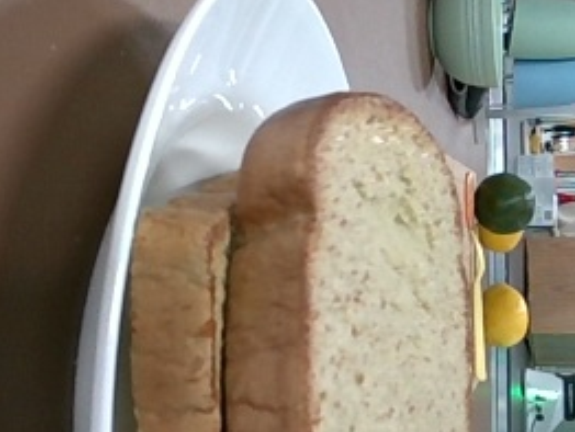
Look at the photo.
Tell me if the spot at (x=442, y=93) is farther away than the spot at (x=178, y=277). Yep.
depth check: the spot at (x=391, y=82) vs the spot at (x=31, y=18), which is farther spot at (x=391, y=82)
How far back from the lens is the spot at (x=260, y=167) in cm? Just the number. 18.3
